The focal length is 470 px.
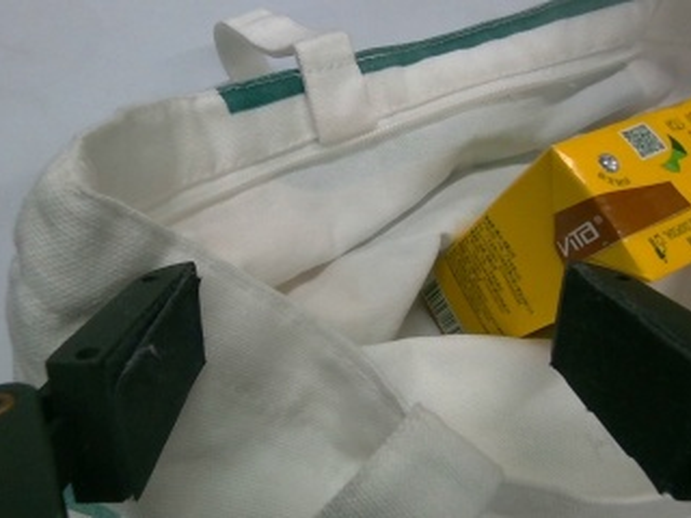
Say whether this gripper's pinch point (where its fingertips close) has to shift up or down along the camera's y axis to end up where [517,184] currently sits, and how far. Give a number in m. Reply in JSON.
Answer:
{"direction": "up", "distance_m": 0.029}

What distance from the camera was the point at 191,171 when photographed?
5.57 inches

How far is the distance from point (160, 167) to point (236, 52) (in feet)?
0.382

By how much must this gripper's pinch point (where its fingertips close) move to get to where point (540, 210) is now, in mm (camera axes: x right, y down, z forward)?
(48, -21, 18)

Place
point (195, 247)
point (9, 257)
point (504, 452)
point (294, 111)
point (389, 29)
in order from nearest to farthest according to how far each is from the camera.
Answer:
point (195, 247) < point (504, 452) < point (294, 111) < point (9, 257) < point (389, 29)

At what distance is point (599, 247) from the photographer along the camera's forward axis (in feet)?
0.388

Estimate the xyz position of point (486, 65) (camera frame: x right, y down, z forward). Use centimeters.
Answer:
(5.6, -7.7, 18.6)

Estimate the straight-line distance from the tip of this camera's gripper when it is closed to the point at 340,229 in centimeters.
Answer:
6.7

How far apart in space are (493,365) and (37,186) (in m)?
0.133

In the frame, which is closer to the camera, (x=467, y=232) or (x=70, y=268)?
(x=70, y=268)

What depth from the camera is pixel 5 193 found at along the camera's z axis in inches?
7.90

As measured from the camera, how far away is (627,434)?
2.94 inches

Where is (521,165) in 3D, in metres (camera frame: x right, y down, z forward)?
(0.080, -0.043, 0.216)

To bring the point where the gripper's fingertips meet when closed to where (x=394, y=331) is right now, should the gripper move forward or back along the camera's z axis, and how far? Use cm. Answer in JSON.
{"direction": "forward", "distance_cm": 5.1}

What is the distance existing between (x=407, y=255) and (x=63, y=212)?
10.8 centimetres

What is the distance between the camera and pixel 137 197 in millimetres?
125

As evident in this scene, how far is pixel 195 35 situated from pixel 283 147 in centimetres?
14.9

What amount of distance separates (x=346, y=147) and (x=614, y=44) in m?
0.138

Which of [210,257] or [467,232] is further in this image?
[467,232]

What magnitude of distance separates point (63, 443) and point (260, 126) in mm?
117

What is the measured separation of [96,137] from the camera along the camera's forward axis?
10.3 cm

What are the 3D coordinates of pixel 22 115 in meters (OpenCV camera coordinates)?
(-0.156, -0.069, 0.220)

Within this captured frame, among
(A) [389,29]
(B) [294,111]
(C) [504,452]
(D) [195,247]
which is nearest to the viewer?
(D) [195,247]

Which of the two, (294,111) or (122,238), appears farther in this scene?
(294,111)

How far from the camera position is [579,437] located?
0.139 meters

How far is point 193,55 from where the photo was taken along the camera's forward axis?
0.257m

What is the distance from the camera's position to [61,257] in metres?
0.092
